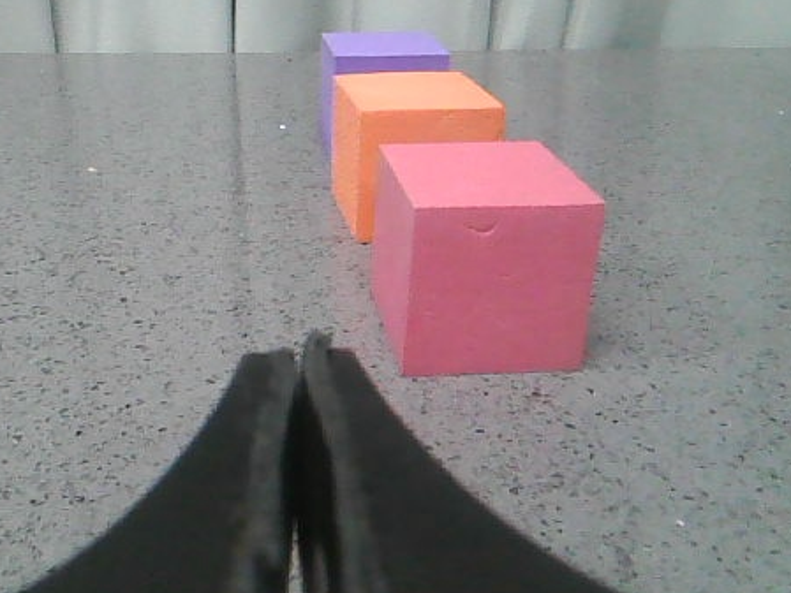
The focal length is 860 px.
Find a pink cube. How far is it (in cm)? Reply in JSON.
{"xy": [488, 227], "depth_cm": 26.4}
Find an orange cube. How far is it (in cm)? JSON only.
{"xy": [413, 106], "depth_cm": 36.0}
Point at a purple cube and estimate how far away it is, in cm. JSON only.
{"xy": [347, 51], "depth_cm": 45.2}
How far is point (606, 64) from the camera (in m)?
0.684
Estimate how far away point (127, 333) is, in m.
0.306
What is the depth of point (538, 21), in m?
0.715
